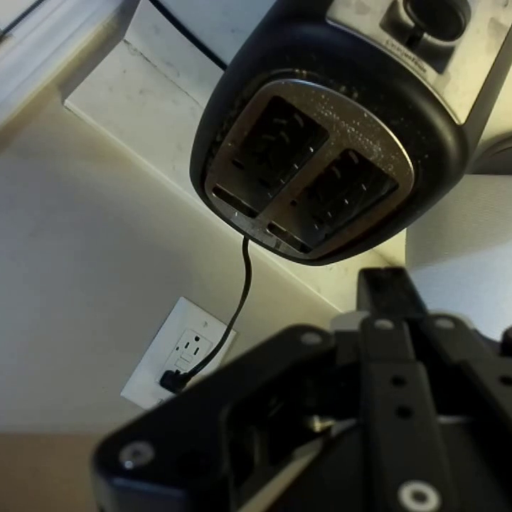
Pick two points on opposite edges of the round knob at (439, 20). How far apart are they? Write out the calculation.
True span ~ 3.1 cm
Endpoints: (412, 20), (468, 20)
Span in the image = 468 - 412 = 56 px
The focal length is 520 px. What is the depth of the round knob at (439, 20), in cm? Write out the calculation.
Distance = focal length * true span / span in the image = 520 * 3.1 / 56 = 28.8 cm
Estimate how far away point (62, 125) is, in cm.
56.8
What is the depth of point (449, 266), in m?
0.504
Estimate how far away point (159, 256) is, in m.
0.598
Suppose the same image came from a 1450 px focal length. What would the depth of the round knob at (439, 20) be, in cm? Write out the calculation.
Distance = focal length * true span / span in the image = 1450 * 3.1 / 56 = 80.3 cm
